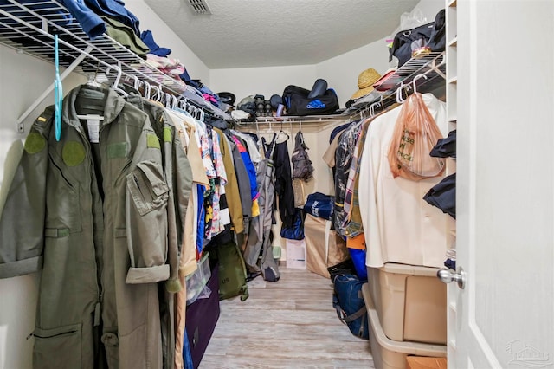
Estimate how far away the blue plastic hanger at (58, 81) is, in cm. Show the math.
Edge pixels: (57, 35), (59, 141)
Real size: about 33.9 cm
Size in pixels = sqrt((59 - 57)^2 + (141 - 35)^2) = 106 px
Focal length: about 230 px
Distance = focal length * real size / size in pixels = 230 * 33.9 / 106 = 73.6 cm
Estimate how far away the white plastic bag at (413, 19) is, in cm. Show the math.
Edge pixels: (398, 27), (426, 17)
Real size: about 19.8 cm
Size in pixels = sqrt((426 - 398)^2 + (27 - 17)^2) = 30 px
Distance = focal length * real size / size in pixels = 230 * 19.8 / 30 = 151.8 cm
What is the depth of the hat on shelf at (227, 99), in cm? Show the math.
Edge pixels: (216, 93), (235, 101)
Real size: about 23.7 cm
Size in pixels = sqrt((235 - 216)^2 + (101 - 93)^2) = 21 px
Distance = focal length * real size / size in pixels = 230 * 23.7 / 21 = 259.6 cm
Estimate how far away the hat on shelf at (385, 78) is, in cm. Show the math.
Edge pixels: (375, 89), (396, 68)
Real size: about 19.3 cm
Size in pixels = sqrt((396 - 375)^2 + (89 - 68)^2) = 30 px
Distance = focal length * real size / size in pixels = 230 * 19.3 / 30 = 148.0 cm
